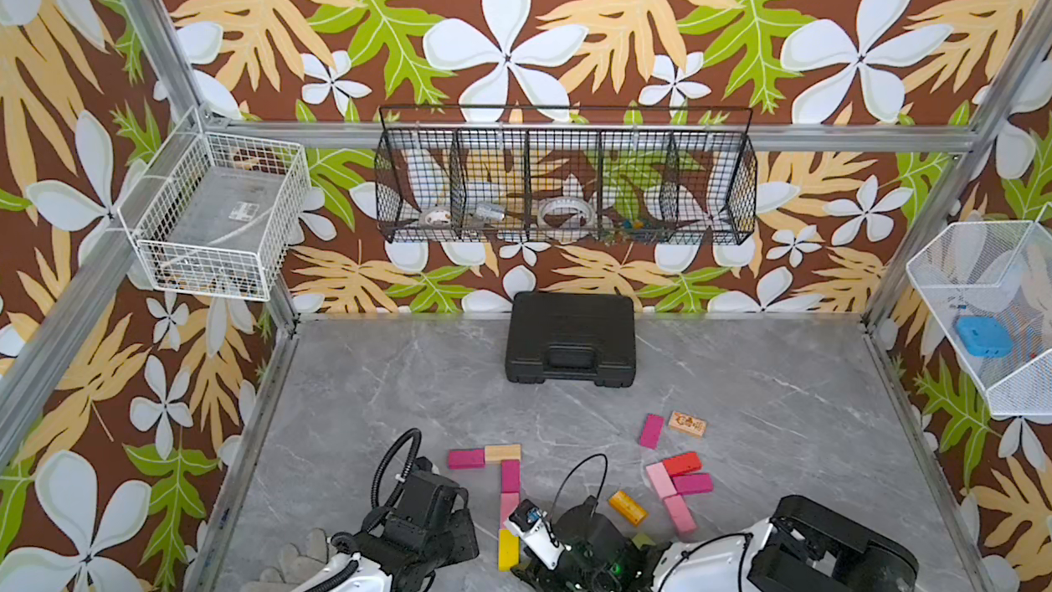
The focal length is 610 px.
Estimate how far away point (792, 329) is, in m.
1.217
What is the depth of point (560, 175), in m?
0.988
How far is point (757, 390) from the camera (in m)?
1.121
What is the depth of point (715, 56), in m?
0.869
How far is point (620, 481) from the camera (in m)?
1.000
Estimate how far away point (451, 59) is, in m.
0.876
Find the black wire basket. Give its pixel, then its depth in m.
(485, 172), 1.008 m
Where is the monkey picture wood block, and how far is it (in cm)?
(680, 421), 105.9 cm
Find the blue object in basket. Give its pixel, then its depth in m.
(978, 337), 0.837 m
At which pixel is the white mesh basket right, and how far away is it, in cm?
(1044, 324), 83.0 cm
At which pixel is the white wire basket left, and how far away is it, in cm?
(207, 213), 86.4 cm
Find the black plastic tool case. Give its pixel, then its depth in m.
(606, 322), 1.169 m
